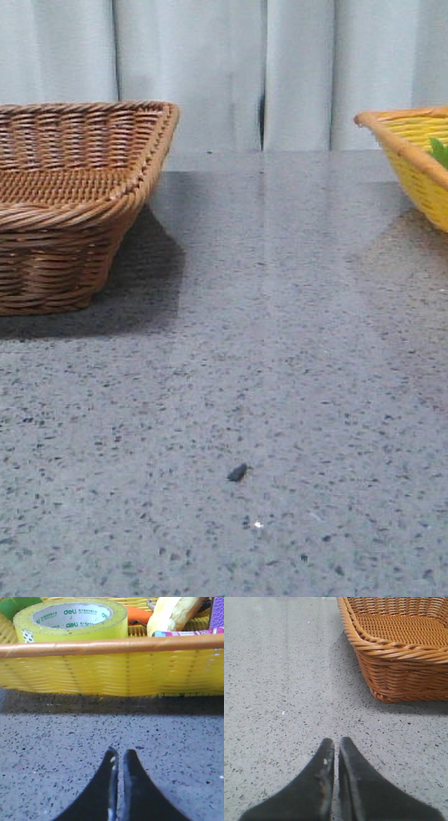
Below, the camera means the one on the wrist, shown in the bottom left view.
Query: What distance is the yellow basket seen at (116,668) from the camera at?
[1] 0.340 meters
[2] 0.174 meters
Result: 2
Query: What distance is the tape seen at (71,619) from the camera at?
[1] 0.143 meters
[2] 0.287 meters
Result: 2
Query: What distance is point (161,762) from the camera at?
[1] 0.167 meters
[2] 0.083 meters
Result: 1
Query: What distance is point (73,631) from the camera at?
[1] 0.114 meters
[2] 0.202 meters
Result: 2
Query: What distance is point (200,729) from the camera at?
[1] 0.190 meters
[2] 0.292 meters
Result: 1
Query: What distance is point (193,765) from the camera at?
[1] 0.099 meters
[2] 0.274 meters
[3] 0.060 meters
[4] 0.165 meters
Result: 4
